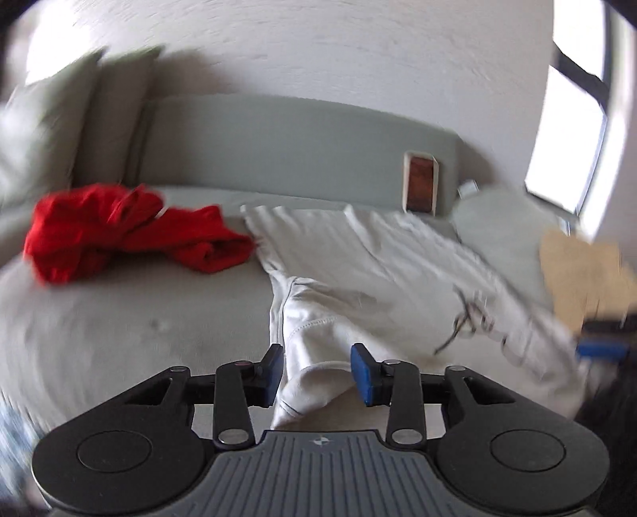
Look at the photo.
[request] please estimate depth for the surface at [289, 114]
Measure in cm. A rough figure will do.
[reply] 64 centimeters.
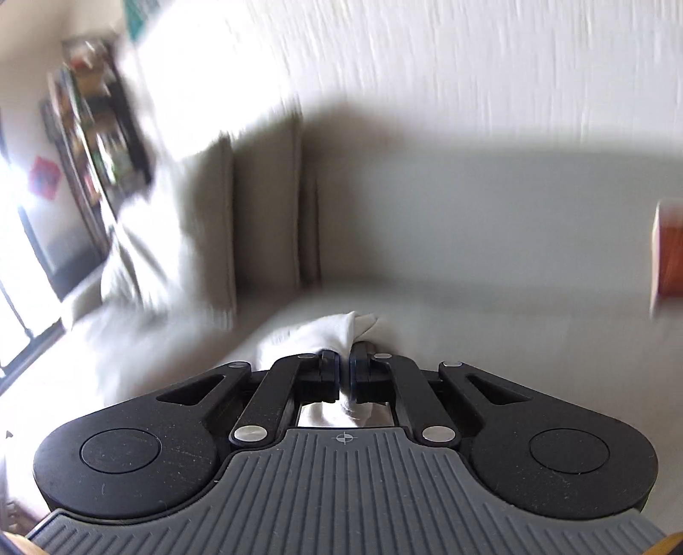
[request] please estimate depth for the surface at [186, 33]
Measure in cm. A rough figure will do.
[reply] 76 centimeters.
